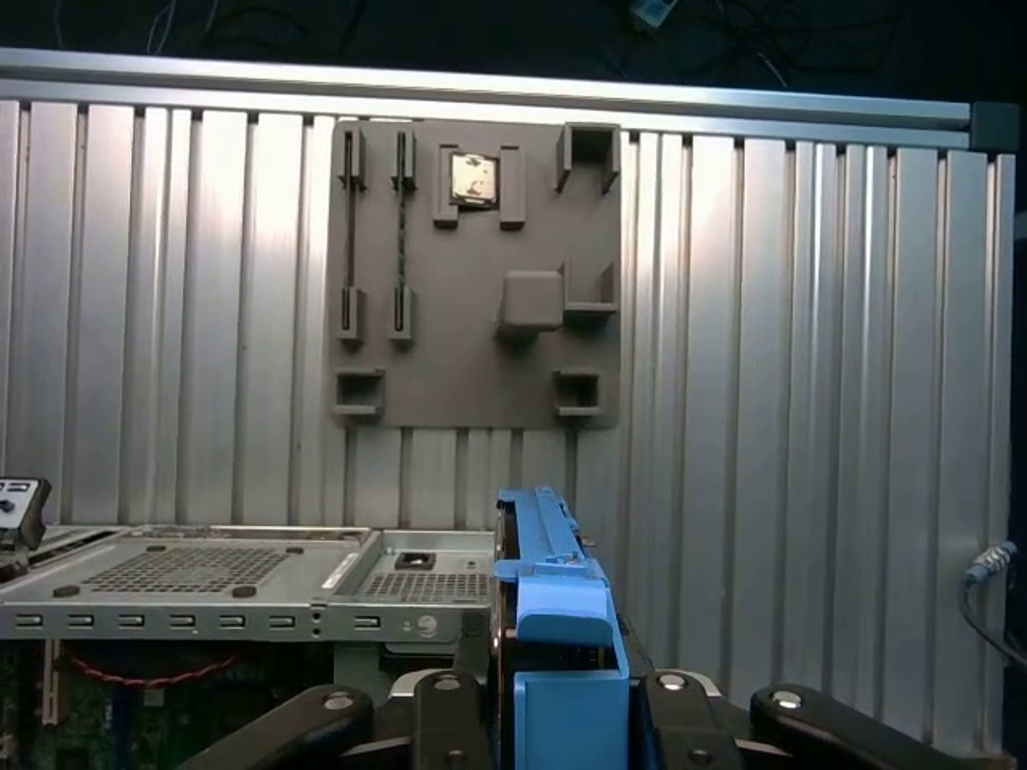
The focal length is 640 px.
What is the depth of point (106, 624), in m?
0.277
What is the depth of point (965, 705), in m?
0.476
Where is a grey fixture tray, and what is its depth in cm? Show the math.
Position in the image: (475, 231)
Edges: (472, 427), (476, 124)
Size in pixels = √((476 − 472)² + (427 − 124)²) = 303 px
Physical size ≈ 21.8 cm
Distance from the camera = focal length × physical size ÷ size in pixels = 640 × 21.8 ÷ 303 = 46.0 cm
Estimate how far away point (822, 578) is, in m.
0.471
